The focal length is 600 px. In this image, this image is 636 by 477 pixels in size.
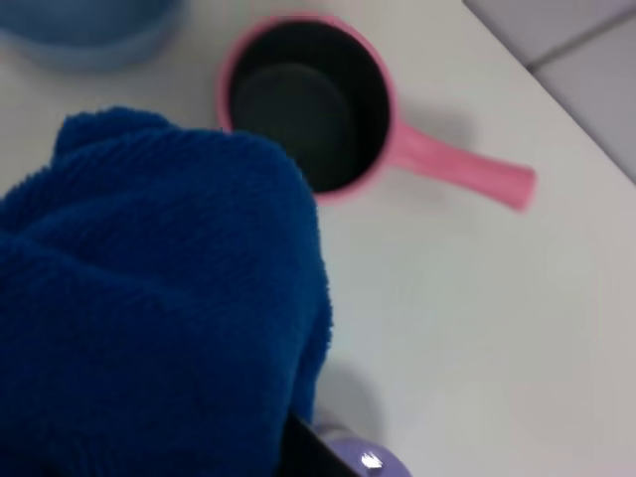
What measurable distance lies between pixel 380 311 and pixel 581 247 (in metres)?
0.108

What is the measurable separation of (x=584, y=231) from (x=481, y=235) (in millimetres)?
53

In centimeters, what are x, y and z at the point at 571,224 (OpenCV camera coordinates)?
(12.8, -0.8, 31.0)

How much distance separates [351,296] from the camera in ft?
0.997

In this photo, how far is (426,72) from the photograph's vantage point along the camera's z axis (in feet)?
1.004

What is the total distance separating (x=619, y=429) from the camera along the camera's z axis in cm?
31.5

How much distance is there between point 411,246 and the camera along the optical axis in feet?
1.001

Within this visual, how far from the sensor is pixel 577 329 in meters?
0.311

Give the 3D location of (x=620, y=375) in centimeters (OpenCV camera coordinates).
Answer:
(15.4, 7.0, 31.3)

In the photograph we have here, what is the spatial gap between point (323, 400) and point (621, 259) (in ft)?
0.551

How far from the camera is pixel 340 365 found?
0.998 feet

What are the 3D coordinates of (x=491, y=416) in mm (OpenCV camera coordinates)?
(87, 90, 310)

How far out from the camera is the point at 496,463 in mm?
310

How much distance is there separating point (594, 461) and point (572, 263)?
10.3 cm

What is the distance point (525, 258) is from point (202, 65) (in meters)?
0.189

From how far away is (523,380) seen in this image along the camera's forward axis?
0.312m

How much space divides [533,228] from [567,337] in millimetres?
59

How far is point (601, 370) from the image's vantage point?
0.312 meters
